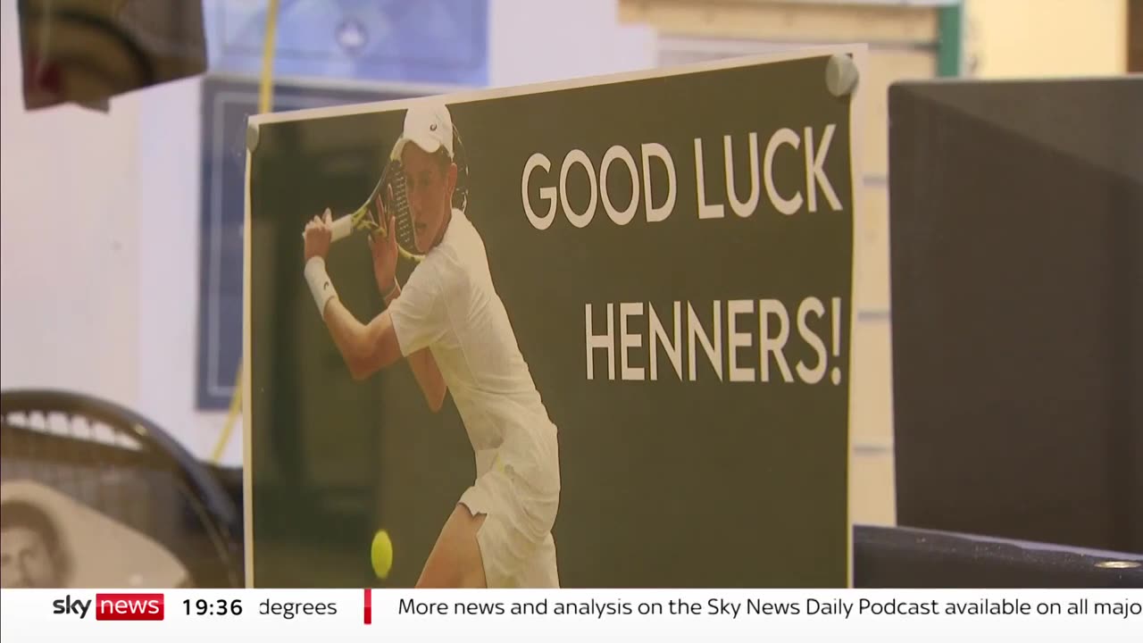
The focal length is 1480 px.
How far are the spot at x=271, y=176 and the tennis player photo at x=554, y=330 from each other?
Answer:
160 millimeters
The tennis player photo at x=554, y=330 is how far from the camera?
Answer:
605 millimeters
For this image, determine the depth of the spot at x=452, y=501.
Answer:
633 millimeters
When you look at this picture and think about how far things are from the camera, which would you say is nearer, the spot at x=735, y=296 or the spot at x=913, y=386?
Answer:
The spot at x=735, y=296
